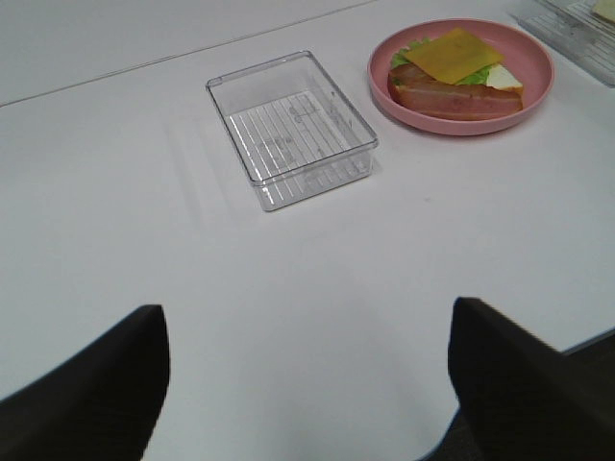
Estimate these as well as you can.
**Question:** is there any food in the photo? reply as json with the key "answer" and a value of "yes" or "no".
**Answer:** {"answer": "yes"}

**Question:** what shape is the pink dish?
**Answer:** round

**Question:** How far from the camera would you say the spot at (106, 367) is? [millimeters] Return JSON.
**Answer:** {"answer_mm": 87}

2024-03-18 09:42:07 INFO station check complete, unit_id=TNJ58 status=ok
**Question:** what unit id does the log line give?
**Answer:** the unit id in the log line is TNJ58.

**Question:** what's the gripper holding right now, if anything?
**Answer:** the gripper isn't holding anything.

